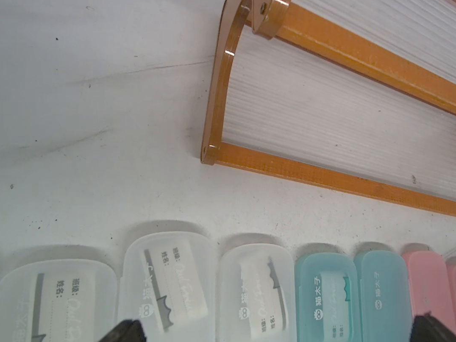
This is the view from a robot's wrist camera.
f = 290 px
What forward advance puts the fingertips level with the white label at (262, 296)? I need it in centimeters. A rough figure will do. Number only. 14
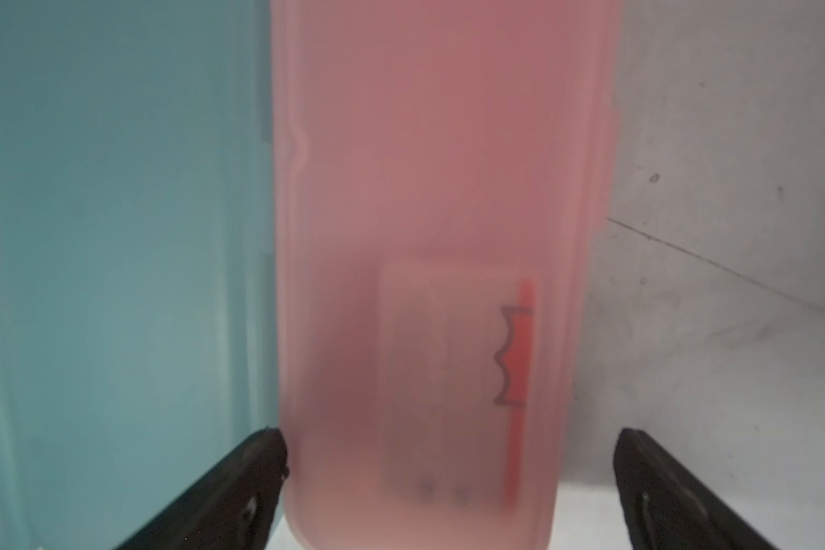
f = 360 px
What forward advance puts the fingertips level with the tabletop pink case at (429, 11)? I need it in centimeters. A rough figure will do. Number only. 4
